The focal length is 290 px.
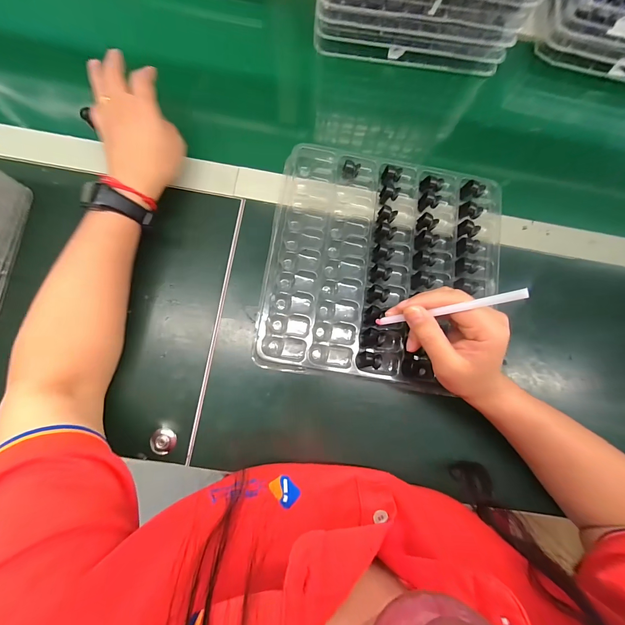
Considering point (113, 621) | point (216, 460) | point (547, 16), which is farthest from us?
point (547, 16)

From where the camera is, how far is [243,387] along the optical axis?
31.3 centimetres

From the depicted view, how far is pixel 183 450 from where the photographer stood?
0.975 ft

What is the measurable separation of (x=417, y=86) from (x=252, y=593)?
61.2 cm

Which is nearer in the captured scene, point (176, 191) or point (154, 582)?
point (154, 582)

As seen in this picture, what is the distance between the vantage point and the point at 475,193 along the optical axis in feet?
1.138

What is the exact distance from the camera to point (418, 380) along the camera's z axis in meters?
0.321

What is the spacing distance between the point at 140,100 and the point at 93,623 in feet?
1.271

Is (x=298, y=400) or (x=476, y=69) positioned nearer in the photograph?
(x=298, y=400)

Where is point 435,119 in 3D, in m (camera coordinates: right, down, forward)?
(0.217, -0.341, 0.514)

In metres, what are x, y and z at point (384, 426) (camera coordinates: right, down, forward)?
(0.078, 0.124, 0.316)

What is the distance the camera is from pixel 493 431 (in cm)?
30.3

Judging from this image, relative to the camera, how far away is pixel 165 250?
335 millimetres

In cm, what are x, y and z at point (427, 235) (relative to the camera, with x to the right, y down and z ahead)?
(12.9, -8.7, 32.6)

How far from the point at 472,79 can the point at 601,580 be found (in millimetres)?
599

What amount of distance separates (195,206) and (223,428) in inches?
9.98

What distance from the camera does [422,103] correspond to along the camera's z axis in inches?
18.91

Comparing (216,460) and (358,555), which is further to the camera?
(216,460)

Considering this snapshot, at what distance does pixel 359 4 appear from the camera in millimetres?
356

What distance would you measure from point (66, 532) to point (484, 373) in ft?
0.978

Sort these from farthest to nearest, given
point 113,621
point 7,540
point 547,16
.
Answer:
point 547,16 > point 7,540 > point 113,621

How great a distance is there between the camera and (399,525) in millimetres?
217

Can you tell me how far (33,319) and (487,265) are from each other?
0.462 meters
